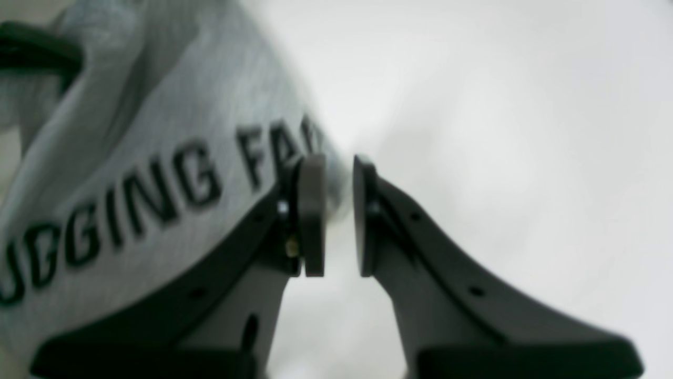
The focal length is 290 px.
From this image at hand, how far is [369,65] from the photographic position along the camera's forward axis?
233 millimetres

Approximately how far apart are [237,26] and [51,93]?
14.2cm

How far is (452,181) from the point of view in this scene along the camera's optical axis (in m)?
0.213

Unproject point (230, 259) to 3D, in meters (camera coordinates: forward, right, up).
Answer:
(0.069, -0.025, -0.016)

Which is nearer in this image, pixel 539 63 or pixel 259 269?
pixel 259 269

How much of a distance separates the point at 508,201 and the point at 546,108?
86 mm

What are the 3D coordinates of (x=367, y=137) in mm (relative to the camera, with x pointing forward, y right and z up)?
(221, 23, 40)

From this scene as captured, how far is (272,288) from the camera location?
0.283 feet

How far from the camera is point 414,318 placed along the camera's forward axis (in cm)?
7.6

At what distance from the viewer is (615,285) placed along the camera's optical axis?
0.190 meters

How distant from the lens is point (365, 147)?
219 mm

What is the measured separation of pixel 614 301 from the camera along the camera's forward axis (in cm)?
18.7

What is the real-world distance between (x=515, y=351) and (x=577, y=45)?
0.303 metres

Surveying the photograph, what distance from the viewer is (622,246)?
198 millimetres

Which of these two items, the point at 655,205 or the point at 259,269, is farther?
the point at 655,205

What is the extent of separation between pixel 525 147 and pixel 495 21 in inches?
4.35

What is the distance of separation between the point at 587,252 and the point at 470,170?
95 mm

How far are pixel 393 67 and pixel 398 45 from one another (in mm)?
20

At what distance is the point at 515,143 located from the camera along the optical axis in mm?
220

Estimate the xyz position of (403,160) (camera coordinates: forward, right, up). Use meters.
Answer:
(0.217, 0.050, 0.022)
